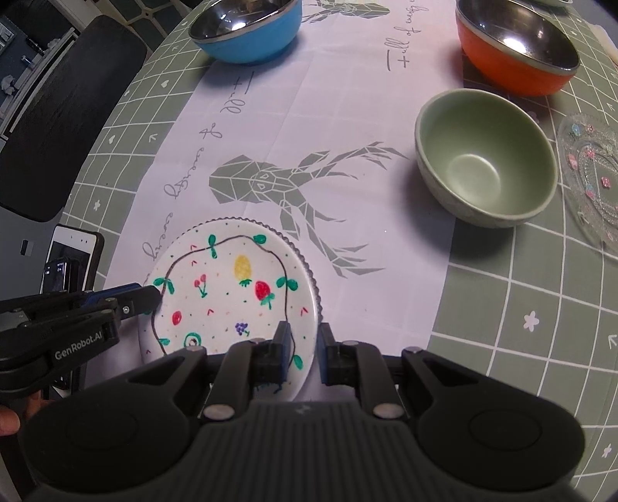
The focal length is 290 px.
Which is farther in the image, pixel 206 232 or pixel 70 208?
pixel 70 208

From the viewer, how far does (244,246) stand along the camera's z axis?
17.8cm

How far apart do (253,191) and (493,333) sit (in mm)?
213

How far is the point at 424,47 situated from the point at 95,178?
0.438 m

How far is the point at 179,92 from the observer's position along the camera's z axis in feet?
0.993

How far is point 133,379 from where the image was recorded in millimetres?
67

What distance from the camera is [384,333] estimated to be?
0.182 meters

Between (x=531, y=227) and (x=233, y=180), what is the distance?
24.8cm

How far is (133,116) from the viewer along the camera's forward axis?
1.043 feet

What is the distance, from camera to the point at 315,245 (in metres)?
0.208

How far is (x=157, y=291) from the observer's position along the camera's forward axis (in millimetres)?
187

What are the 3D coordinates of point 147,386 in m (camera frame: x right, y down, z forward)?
(-0.040, 0.032, 0.061)

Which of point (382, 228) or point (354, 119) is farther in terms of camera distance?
point (354, 119)

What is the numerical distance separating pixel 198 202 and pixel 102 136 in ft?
0.887

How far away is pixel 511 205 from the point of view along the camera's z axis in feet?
0.531

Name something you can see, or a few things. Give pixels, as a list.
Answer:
- whole clear glass dish (591, 174)

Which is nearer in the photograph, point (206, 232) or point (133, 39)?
point (206, 232)

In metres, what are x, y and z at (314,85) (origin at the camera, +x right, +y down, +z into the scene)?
(0.009, -0.172, 0.248)
